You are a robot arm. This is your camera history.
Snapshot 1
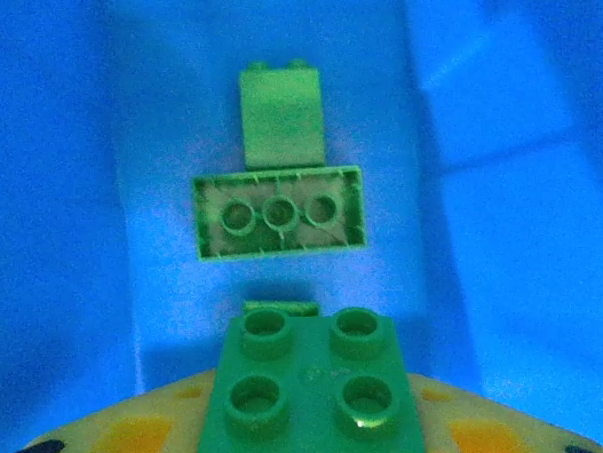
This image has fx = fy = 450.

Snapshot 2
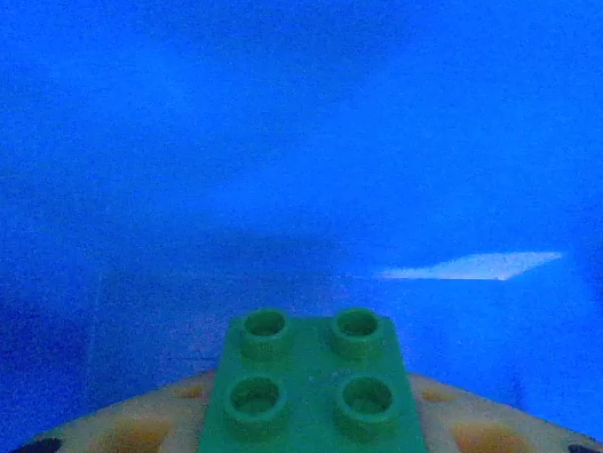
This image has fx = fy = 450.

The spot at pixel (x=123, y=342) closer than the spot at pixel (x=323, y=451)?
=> No.
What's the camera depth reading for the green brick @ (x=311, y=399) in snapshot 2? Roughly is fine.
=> 7 cm from the camera.
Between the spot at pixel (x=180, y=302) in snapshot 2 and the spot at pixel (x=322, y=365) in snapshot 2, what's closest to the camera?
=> The spot at pixel (x=322, y=365) in snapshot 2 is in front.
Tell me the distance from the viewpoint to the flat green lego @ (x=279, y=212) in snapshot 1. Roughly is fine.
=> I'd estimate 17 cm.
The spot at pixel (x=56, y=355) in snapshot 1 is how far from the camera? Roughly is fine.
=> Looks like 12 cm.
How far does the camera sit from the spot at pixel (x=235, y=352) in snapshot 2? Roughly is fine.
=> Maybe 8 cm.
